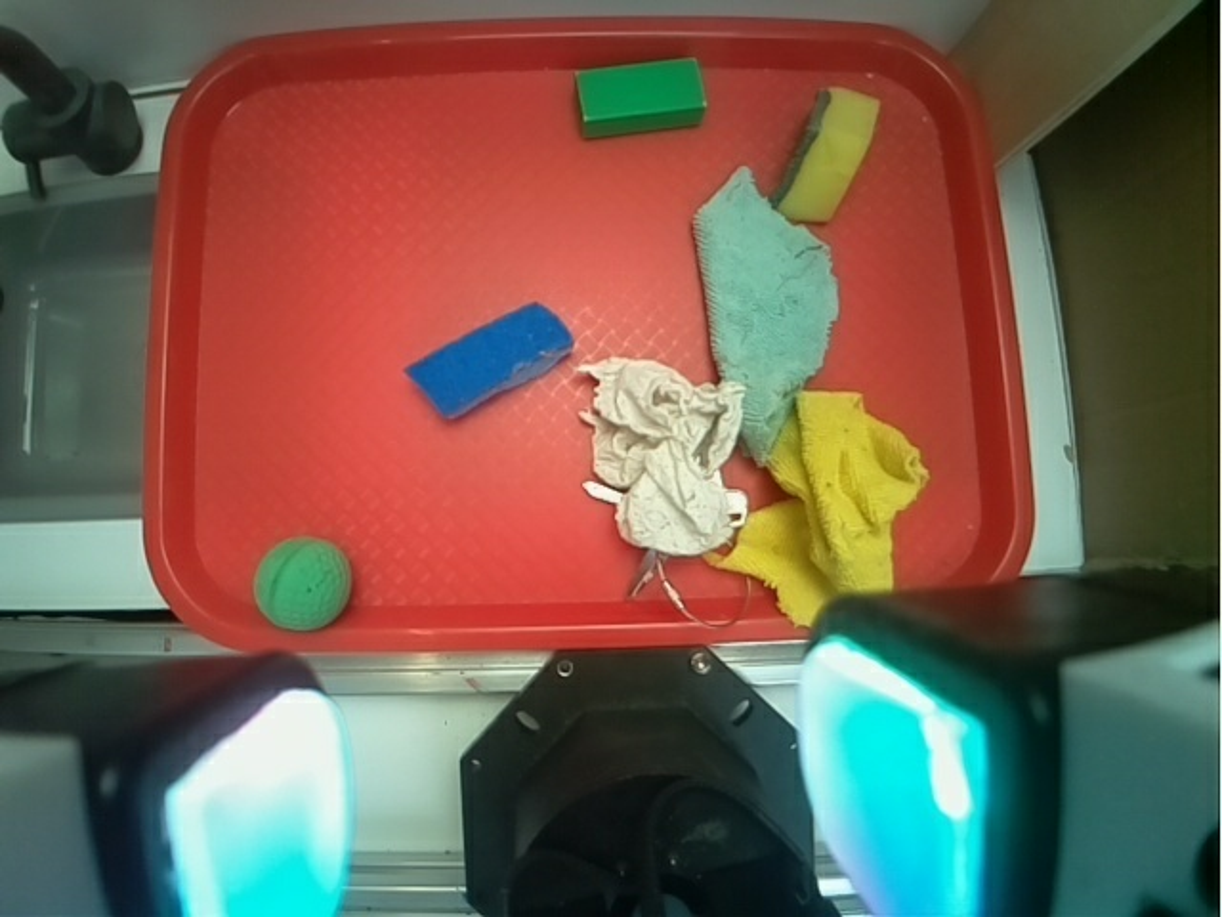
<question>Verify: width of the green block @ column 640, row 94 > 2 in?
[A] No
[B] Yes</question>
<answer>A</answer>
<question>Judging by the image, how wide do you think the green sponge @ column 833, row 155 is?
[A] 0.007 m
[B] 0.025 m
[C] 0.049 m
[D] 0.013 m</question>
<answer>B</answer>
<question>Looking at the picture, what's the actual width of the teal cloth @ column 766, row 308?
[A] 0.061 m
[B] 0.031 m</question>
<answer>A</answer>
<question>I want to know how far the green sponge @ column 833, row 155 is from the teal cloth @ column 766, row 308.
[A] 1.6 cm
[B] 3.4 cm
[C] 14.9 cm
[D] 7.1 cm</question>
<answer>D</answer>
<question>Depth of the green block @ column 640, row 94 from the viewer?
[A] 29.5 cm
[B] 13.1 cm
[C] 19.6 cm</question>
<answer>A</answer>
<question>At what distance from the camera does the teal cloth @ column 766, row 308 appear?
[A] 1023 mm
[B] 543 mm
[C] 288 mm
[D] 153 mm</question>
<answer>C</answer>
